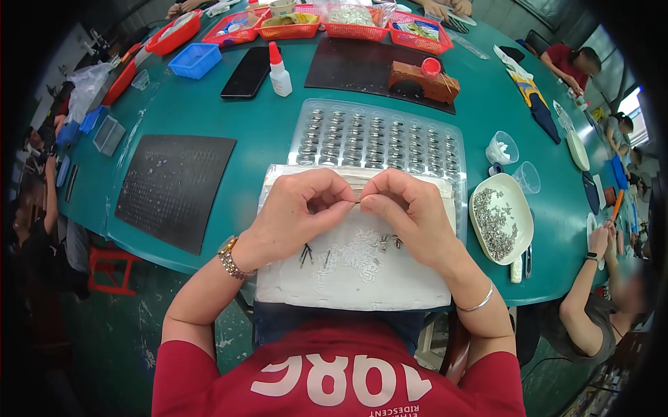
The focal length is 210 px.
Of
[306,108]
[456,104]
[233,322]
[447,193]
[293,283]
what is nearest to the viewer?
[293,283]

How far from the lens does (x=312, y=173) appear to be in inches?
8.16

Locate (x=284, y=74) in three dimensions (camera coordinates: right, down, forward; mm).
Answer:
(-85, -233, 309)

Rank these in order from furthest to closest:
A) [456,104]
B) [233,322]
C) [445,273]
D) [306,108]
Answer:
1. [233,322]
2. [456,104]
3. [306,108]
4. [445,273]

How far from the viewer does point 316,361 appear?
8.29 inches

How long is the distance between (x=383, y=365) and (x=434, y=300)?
10.7 cm

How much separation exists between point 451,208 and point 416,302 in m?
0.137

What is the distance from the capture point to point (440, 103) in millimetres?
356

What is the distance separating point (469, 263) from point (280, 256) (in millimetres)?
210

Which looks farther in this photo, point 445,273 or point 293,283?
point 293,283

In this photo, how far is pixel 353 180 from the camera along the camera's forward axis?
0.896 ft

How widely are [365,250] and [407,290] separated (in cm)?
7.4

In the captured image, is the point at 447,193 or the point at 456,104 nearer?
the point at 447,193

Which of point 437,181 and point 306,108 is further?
point 306,108

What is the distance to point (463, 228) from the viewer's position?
0.890 ft

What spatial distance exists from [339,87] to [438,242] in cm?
32.1

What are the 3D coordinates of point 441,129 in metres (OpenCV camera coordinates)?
(0.177, -0.135, 0.307)

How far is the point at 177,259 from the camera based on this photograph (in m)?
0.274

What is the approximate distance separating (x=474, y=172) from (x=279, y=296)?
38.7 centimetres

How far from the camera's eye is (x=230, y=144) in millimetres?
324

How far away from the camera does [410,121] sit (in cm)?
31.0

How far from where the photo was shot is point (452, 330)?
315 mm

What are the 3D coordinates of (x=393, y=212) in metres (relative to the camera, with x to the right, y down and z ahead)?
(0.061, 0.004, 0.215)
